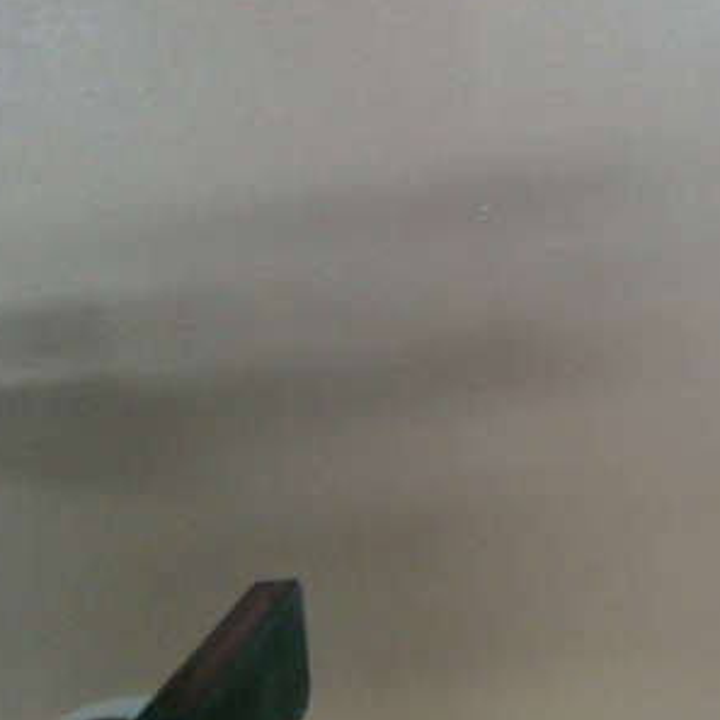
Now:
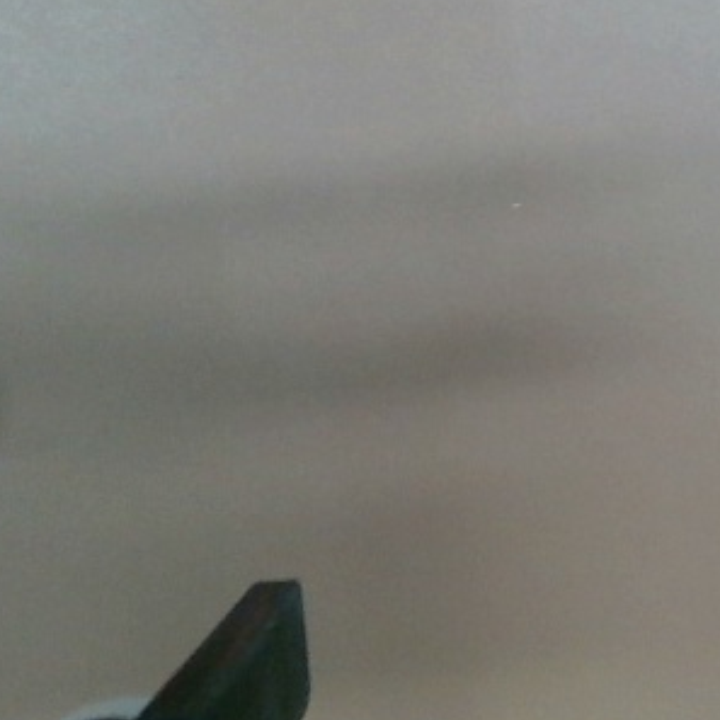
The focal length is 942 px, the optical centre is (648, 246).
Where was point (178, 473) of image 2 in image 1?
[160, 481]
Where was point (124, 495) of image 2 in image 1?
[107, 504]
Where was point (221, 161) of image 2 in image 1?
[194, 171]
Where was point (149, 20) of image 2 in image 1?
[118, 35]
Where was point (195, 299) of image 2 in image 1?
[171, 308]
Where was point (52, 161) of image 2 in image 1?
[26, 175]
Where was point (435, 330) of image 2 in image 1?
[409, 333]
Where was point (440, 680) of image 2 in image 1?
[424, 678]
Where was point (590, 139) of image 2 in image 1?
[555, 140]
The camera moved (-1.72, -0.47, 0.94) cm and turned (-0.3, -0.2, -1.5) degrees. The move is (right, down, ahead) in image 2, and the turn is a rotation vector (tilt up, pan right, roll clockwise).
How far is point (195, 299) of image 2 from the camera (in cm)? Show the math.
Match in image 1: (171, 308)
Lens distortion: small
With the camera's turn undone = (171, 308) rotated by (0.3, 0.2, 1.5) degrees = (174, 291)
Disparity in x = 174 - 195 = -21 px
Pixels from centre = 174 - 648 = -474 px
Depth = (focal length × move right - pixels from centre × move ahead) / disparity = (942 × (-1.72) - (-474) × 0.94) / (-21) = (-1620.24 - (-445.56)) / (-21) = -1174.68 / (-21) = 55.9 cm
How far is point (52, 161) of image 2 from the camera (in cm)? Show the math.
Match in image 1: (26, 175)
Lens distortion: too large to triangulate
Depth ≈ 54.3 cm
